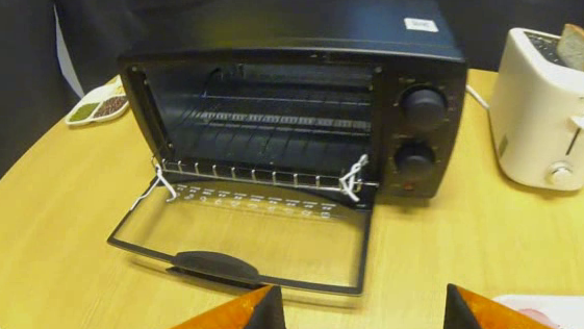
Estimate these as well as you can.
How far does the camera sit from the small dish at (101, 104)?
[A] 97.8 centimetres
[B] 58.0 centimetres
[B] 58.0 centimetres
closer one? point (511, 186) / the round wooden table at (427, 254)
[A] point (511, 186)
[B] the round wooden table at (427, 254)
[B] the round wooden table at (427, 254)
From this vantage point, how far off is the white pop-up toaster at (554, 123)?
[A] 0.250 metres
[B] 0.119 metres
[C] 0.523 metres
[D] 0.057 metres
[A] 0.250 metres
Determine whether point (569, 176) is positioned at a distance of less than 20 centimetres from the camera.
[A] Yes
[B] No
[B] No
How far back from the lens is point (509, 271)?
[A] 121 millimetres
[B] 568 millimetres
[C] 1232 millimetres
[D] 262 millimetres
[D] 262 millimetres
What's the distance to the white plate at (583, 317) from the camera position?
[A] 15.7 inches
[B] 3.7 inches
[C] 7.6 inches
[C] 7.6 inches
